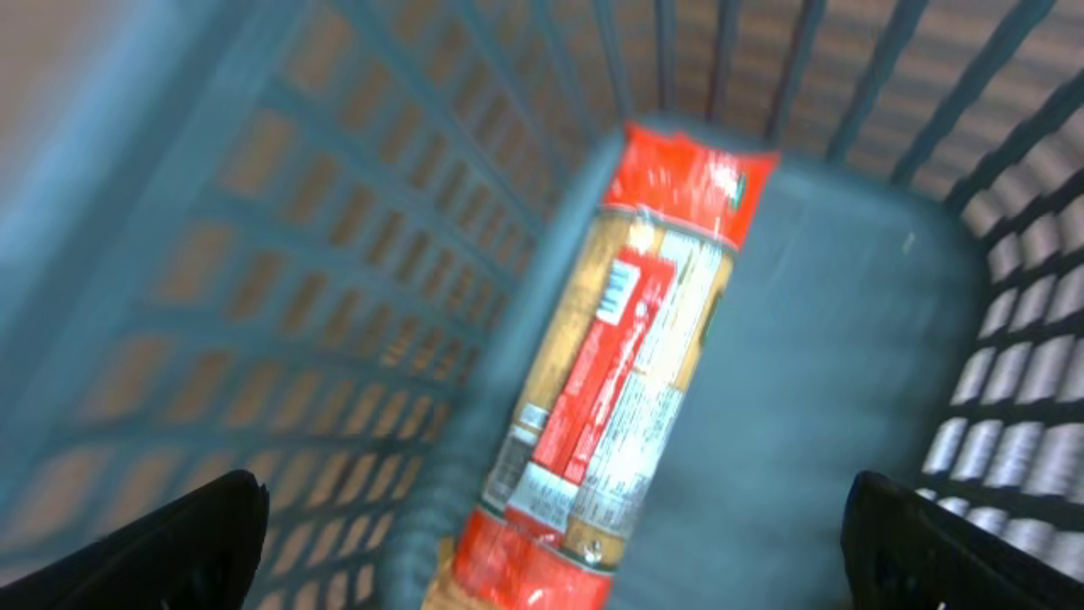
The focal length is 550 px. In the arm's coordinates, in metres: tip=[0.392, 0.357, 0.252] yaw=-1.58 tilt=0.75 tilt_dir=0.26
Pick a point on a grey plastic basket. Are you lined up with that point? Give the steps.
Grey plastic basket: at (298, 210)
Going straight down, the gripper lands at: (631, 470)
Offset right in the image: about -0.093 m
Offset up in the image: about 0.083 m
Image right, in the arm's axes = (cos(yaw), sin(yaw)) = (cos(-1.58), sin(-1.58)) = (-0.009, -1.000)
Image up, in the arm's axes = (-sin(yaw), cos(yaw)) = (1.000, -0.009)
Move = offset right * image right + offset up * image up = -0.093 * (-0.009, -1.000) + 0.083 * (1.000, -0.009) = (0.084, 0.092) m
Target = tip + move = (0.392, 0.357) + (0.084, 0.092) = (0.476, 0.449) m
Length of the move = sqrt(0.084^2 + 0.092^2) = 0.125 m
Lined up (within 0.02 m)? 0.125 >= 0.02, so no
